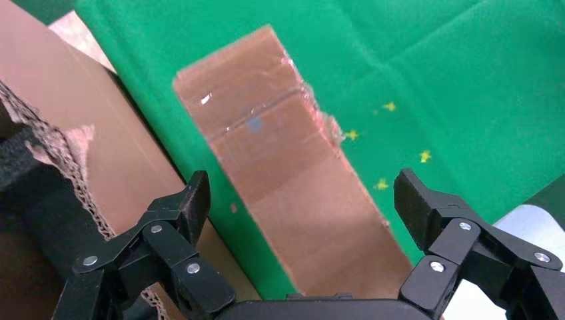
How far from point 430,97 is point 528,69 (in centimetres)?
14.5

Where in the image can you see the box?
[280, 153]

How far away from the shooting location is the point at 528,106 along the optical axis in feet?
1.28

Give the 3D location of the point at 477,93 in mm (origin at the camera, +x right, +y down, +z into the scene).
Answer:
(260, -94, 384)

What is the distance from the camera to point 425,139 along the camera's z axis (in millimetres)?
383

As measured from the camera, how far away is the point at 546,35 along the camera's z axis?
39.3 centimetres

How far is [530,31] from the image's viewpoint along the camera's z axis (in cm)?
39.1

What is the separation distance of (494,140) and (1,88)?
0.49m

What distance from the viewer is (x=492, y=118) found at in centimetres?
38.6

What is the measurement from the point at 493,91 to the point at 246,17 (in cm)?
34.1

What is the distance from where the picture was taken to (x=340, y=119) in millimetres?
379

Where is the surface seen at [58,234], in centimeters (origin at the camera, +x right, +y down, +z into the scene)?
(-30.1, 9.5, 38.5)

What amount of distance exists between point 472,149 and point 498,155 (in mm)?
38

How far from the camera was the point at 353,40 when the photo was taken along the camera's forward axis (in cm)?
37.6

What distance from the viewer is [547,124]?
1.291ft

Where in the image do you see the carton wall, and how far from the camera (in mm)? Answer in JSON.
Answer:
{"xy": [80, 120], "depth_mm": 205}
